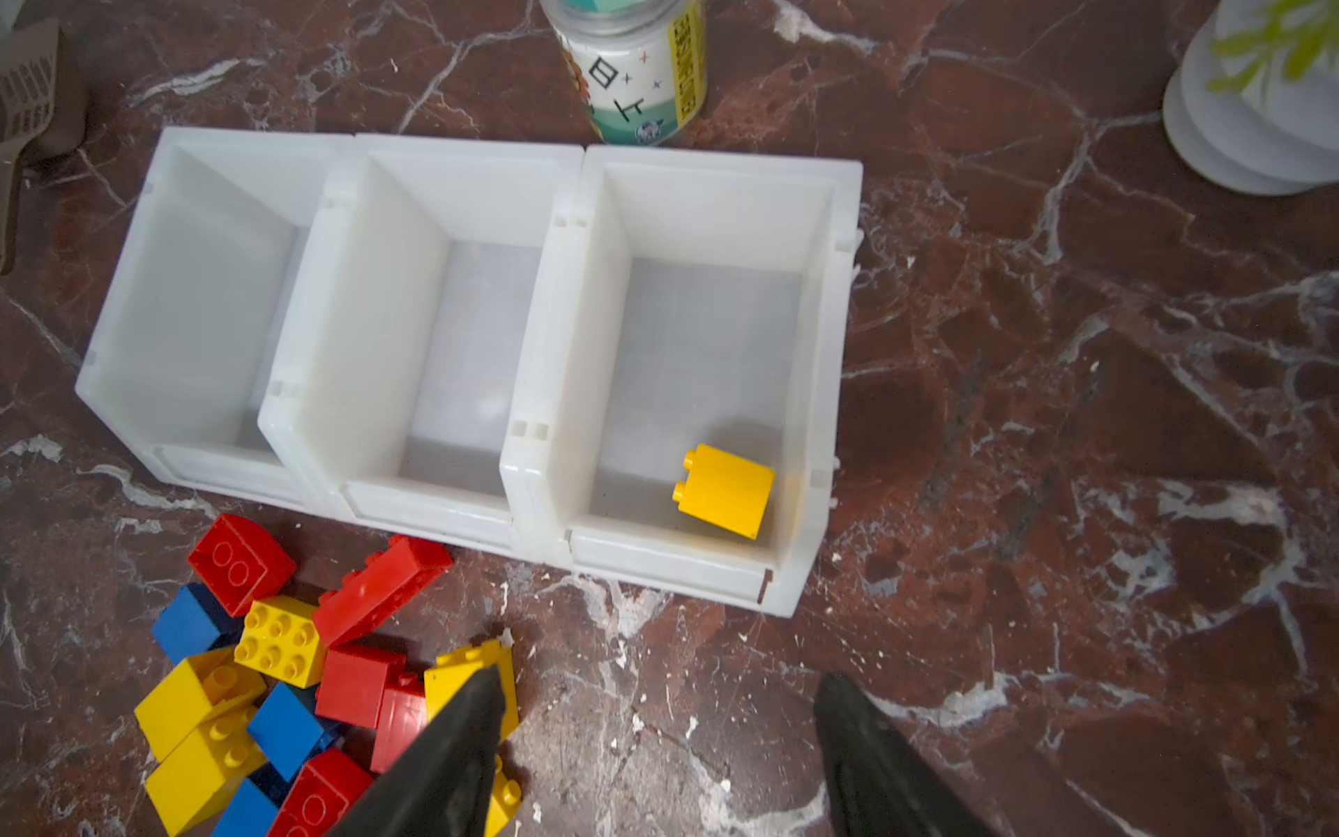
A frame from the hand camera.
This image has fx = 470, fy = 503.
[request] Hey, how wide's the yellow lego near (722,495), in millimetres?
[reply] 38mm.
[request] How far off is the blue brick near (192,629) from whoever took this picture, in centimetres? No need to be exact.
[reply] 28cm.
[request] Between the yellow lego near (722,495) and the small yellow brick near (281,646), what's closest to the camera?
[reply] The yellow lego.
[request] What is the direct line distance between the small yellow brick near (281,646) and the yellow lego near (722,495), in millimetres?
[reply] 257mm.
